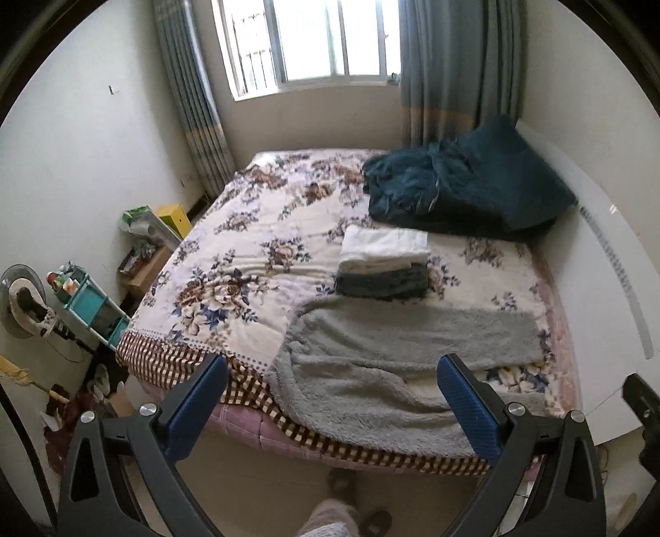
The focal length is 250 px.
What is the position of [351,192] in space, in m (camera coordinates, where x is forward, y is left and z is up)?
(1.270, -0.105, 0.459)

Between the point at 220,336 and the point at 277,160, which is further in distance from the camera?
the point at 277,160

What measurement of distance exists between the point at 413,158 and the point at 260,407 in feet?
4.312

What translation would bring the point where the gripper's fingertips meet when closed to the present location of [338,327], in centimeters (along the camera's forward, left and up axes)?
(64.3, -2.1, -11.2)

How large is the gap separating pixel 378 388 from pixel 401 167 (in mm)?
1060

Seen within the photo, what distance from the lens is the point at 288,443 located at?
57.0cm

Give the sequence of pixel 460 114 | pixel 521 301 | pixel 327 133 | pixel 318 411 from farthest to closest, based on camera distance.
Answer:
1. pixel 327 133
2. pixel 460 114
3. pixel 521 301
4. pixel 318 411

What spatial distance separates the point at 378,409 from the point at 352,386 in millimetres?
96

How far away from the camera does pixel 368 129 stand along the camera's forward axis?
1689mm

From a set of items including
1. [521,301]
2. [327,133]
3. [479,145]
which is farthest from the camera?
[327,133]

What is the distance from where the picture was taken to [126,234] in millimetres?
1459

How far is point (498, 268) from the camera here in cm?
88.1

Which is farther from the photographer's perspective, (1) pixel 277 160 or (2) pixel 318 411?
(1) pixel 277 160

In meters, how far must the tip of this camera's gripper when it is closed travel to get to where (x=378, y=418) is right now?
0.557

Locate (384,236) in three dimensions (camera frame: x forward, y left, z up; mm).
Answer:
(846, -181, 149)

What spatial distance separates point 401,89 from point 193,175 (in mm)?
2036

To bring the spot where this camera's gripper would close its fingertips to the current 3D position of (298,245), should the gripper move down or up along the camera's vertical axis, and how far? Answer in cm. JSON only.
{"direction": "up", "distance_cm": 17.8}

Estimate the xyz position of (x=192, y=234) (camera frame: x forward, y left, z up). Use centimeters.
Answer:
(122.4, 76.7, 25.2)

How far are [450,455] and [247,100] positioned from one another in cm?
250.4

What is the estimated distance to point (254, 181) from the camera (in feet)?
4.866

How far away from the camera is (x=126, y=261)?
1467 millimetres

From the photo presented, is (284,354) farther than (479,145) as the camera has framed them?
No

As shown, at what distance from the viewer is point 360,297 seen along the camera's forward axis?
84.7cm

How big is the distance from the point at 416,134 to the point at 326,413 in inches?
70.39

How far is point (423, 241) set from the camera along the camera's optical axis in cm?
79.5

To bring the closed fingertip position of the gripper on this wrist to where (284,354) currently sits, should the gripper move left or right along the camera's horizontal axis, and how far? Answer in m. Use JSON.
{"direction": "left", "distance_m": 0.138}

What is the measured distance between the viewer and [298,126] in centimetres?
178.2
